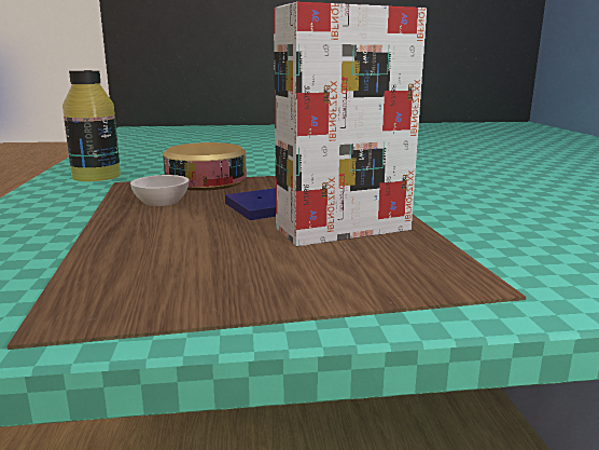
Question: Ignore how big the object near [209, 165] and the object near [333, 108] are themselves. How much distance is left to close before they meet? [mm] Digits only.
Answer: 132

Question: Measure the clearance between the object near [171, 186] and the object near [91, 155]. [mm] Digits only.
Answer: 98

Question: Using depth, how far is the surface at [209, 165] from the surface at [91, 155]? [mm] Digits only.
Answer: 142

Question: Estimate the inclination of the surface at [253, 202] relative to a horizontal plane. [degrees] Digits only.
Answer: 0

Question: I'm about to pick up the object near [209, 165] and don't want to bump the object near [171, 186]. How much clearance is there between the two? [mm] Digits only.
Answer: 14

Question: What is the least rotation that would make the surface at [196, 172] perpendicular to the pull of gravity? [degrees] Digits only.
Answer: 90

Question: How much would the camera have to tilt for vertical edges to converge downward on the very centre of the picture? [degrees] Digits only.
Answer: 71

